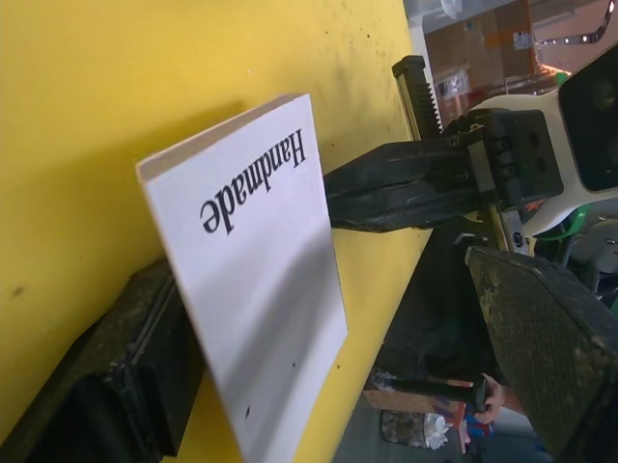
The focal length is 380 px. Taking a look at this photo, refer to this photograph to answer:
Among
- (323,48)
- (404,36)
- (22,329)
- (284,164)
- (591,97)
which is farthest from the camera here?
(404,36)

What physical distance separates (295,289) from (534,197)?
11.0 centimetres

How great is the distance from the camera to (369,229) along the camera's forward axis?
5.46 inches

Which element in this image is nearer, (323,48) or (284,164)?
(284,164)

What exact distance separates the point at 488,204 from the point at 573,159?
0.112 ft

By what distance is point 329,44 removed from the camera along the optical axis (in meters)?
0.174

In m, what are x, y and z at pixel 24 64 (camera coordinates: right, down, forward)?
(-0.047, -0.028, 0.062)

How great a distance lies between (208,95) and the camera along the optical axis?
3.97 inches

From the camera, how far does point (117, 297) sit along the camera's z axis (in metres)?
0.070

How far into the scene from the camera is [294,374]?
95 mm

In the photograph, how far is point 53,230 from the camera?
6.3 cm

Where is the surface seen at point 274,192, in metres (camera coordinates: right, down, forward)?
(-0.008, -0.009, 0.084)

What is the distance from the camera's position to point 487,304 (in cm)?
9.2

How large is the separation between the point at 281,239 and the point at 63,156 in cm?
4.5

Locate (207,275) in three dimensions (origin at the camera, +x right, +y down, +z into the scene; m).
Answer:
(-0.018, 0.007, 0.065)

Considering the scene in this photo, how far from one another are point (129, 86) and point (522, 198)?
0.458ft

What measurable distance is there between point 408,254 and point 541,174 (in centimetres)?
11.7

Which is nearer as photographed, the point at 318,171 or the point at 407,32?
the point at 318,171

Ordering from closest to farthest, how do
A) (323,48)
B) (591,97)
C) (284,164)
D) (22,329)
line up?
(22,329)
(284,164)
(591,97)
(323,48)

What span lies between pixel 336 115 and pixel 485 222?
7.8 cm

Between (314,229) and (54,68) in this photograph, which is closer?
(54,68)

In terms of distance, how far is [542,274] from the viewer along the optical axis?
7.3 centimetres

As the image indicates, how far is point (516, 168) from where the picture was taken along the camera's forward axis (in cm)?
14.7
